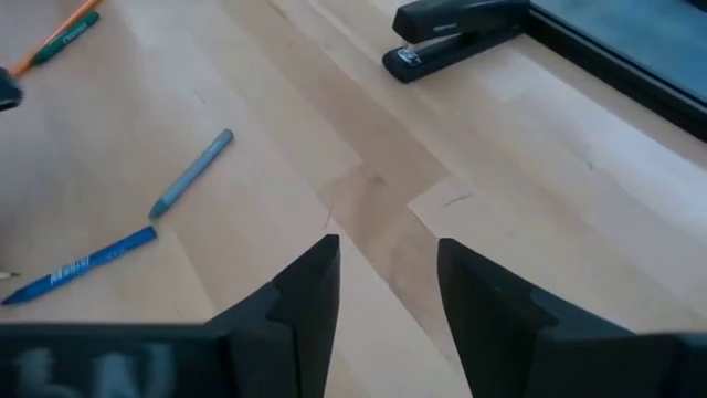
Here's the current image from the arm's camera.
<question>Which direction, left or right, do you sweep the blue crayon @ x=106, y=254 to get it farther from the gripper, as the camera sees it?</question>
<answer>Left.</answer>
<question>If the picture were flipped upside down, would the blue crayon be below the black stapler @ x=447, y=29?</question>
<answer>No.</answer>
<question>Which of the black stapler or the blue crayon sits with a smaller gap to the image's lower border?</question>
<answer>The blue crayon.</answer>
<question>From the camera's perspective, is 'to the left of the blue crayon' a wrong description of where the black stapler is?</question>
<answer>Yes.</answer>
